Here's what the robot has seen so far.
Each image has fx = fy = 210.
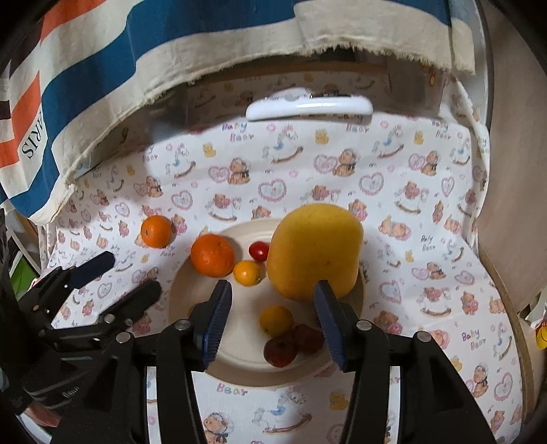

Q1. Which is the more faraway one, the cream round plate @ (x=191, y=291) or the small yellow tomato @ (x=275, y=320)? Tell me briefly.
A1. That would be the cream round plate.

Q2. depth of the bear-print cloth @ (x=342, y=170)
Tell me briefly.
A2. Its depth is about 241 millimeters.

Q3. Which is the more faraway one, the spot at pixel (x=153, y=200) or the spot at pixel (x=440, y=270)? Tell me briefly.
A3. The spot at pixel (x=153, y=200) is further.

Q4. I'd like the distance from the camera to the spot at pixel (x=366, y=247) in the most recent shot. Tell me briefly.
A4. About 243 millimeters.

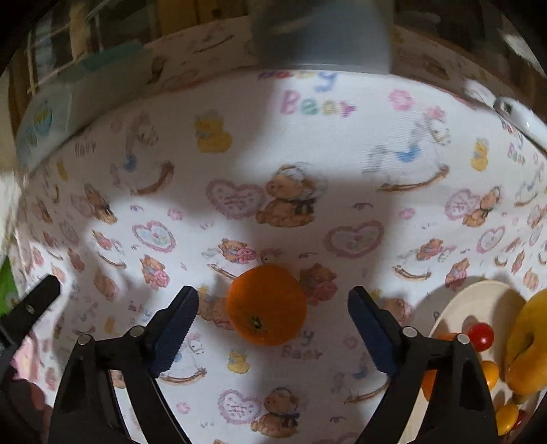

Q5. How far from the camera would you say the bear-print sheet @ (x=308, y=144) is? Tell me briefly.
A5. It's 77 millimeters away.

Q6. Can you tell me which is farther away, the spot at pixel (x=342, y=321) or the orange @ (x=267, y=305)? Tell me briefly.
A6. The farther one is the spot at pixel (x=342, y=321).

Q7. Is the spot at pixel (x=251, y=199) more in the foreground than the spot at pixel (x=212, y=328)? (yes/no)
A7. Yes.

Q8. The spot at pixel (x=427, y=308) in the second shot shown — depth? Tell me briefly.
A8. 128 millimeters, roughly.

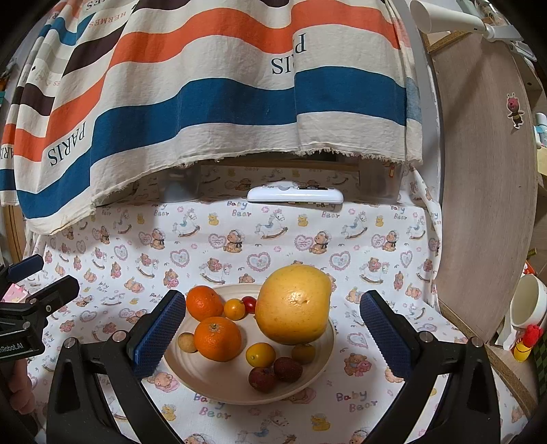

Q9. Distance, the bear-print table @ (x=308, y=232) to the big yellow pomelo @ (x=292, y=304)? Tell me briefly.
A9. Around 148 millimeters.

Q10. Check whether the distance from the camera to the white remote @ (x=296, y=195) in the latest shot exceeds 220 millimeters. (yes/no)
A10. Yes.

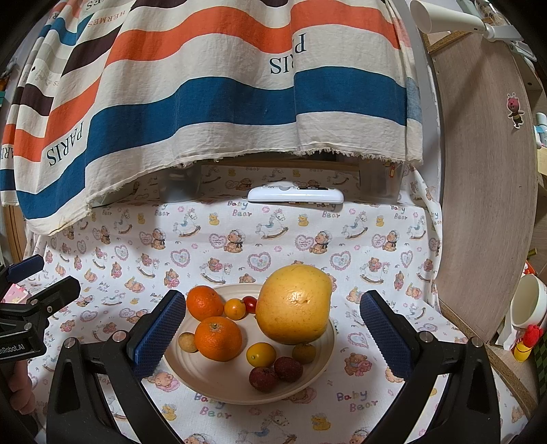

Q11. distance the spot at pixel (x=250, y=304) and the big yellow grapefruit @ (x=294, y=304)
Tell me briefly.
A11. ~99 millimeters

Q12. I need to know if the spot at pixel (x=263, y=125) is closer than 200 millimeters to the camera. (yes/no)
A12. No.

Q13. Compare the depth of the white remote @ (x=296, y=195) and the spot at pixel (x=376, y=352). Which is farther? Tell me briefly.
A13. The white remote @ (x=296, y=195) lies farther out.

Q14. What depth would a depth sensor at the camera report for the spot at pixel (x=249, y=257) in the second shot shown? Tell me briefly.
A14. It's 132 millimeters away.

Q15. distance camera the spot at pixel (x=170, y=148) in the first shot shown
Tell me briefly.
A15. It's about 231 millimeters away.

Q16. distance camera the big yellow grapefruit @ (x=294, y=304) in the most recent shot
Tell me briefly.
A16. About 184 millimeters.

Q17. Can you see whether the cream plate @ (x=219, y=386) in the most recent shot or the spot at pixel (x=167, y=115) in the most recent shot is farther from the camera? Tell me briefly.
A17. That would be the spot at pixel (x=167, y=115) in the most recent shot.

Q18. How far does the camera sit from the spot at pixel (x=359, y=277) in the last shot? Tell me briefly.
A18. Close to 323 millimeters.

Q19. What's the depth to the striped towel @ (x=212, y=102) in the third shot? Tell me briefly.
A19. I'd estimate 215 millimeters.

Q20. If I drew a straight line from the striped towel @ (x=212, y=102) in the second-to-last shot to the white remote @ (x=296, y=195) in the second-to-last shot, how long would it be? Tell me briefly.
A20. Best guess: 170 millimeters.

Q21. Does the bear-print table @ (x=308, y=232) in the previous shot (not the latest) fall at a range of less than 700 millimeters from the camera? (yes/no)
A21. Yes.

